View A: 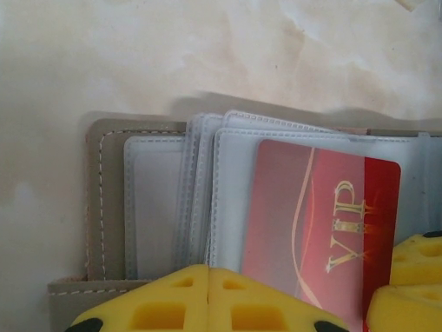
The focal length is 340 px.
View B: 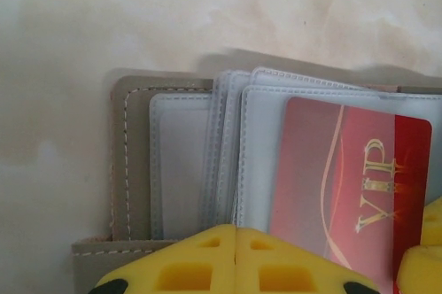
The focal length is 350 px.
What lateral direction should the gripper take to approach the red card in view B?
right
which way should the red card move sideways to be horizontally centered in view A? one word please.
left
